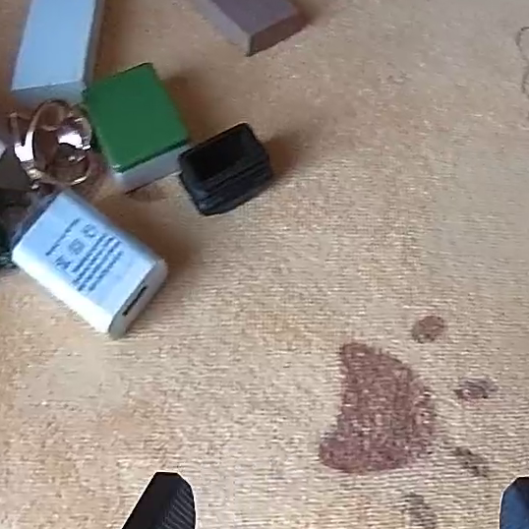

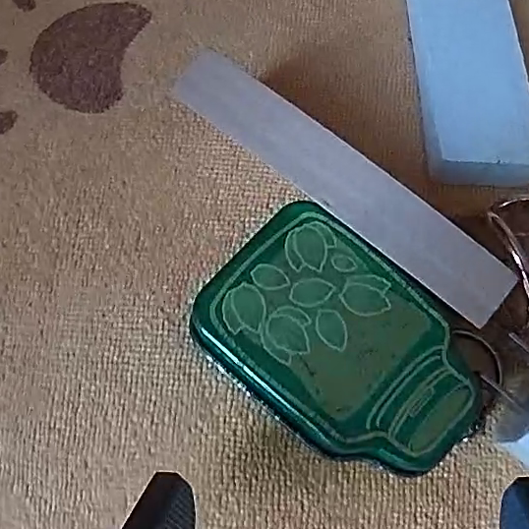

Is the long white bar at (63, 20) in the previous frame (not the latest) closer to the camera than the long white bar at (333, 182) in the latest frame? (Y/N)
N
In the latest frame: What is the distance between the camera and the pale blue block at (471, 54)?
6.2 inches
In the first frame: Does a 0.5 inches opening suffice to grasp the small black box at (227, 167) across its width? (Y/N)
N
